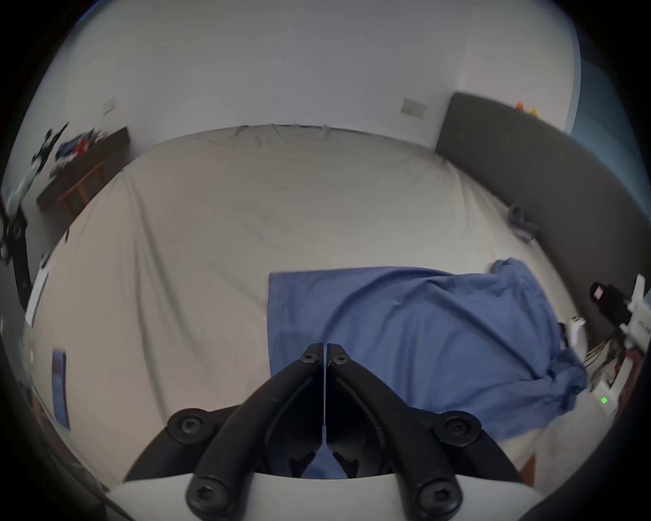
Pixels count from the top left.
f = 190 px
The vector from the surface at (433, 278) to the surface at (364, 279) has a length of 12 cm.
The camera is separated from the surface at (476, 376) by 19 cm.
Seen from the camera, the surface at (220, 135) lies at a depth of 79 cm.
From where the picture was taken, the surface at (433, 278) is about 29 cm away.
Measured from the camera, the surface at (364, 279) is 28 cm away.
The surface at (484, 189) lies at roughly 73 cm from the camera.
